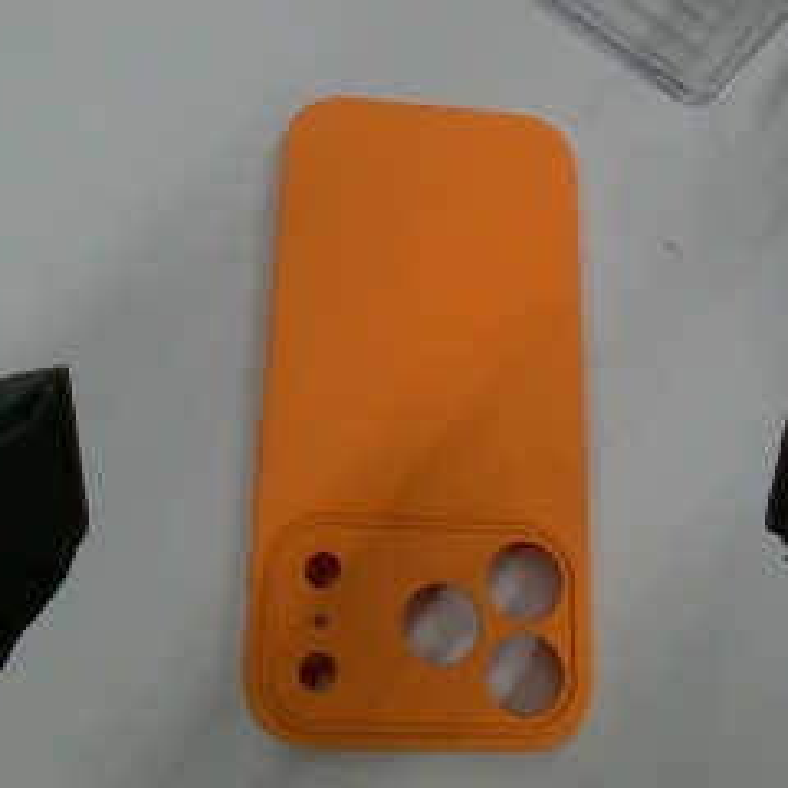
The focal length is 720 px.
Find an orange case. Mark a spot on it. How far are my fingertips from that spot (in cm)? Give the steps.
Where the fingertips would meet: at (444, 407), depth: about 11.2 cm
Orange case: at (421, 421), depth: about 16.4 cm
Ahead = object depth - fingertip depth = 16.4 - 11.2 = 5.2 cm
Right of the fingertips: about 0.0 cm
Down from the fingertips: about 0.4 cm
Distance = sqrt(ahead^2 + right^2 + down^2) = sqrt(5.2^2 + 0.0^2 + 0.4^2) = 5.2 cm
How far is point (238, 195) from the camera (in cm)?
18.6
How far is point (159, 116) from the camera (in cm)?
18.9
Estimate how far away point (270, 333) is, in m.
0.167
